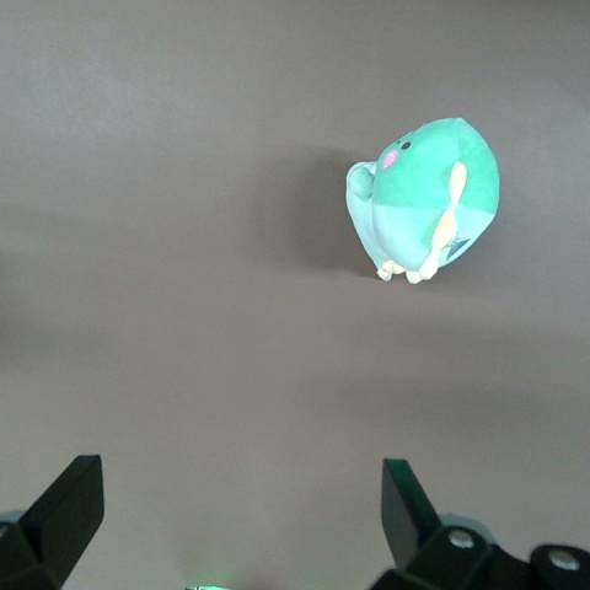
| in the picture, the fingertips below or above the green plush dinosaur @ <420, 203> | Below |
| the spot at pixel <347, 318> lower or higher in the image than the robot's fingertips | Higher |
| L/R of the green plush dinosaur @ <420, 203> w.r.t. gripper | Right |
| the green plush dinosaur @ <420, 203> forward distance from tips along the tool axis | 0.23 m |
